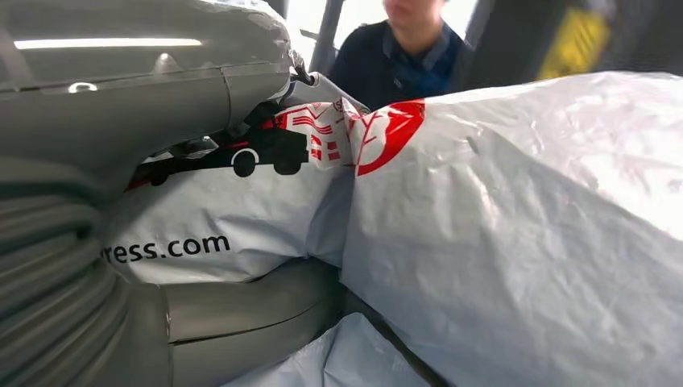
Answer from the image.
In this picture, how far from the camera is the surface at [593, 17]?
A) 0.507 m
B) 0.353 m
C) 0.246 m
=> C
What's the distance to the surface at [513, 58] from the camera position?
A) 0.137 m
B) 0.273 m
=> B
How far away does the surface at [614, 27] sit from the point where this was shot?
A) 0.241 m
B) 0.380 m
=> A
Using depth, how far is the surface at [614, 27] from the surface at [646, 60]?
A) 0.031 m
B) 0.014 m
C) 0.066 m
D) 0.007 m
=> A
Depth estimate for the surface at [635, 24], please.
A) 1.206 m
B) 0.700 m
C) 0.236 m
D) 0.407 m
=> C
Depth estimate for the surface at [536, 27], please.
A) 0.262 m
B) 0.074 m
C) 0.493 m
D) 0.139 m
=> A
